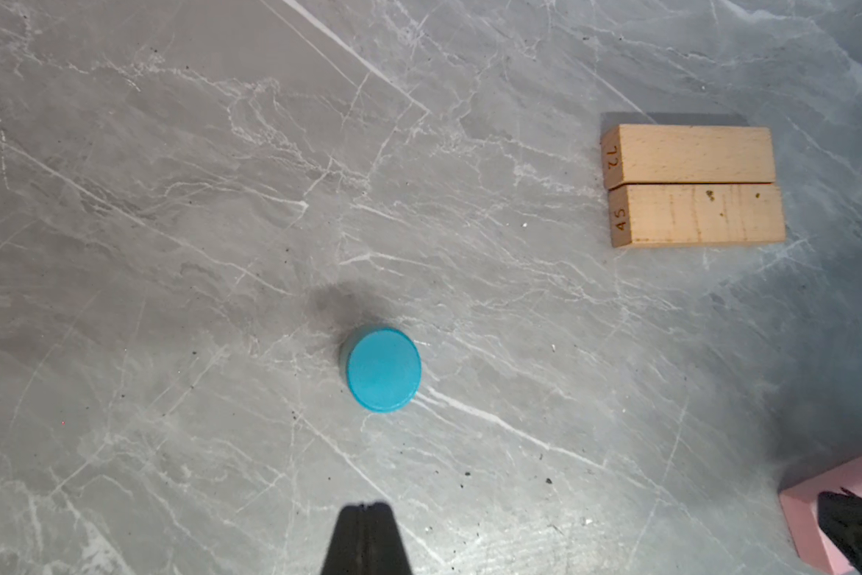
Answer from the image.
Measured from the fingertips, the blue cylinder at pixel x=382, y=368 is 88 millimeters away.
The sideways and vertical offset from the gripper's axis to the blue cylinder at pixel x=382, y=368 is 8 millimeters right and 30 millimeters down.
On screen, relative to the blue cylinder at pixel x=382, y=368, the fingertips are lower.
